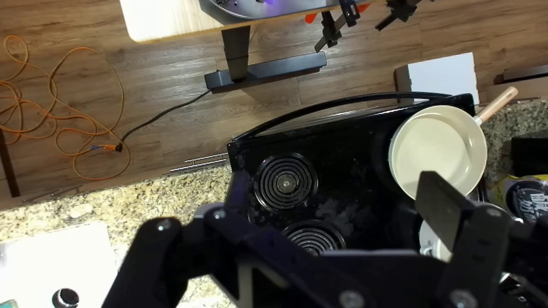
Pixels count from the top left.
Question: What's the distance from my viewpoint to the spot at (102, 81)?
Answer: Looks like 1.59 m.

Question: What distance separates the stove near (355, 158) from the camera?
Answer: 0.92 m from the camera.

Question: If you measured from the camera, would the spot at (48, 61) or the spot at (75, 273) be closer?
Answer: The spot at (75, 273) is closer.

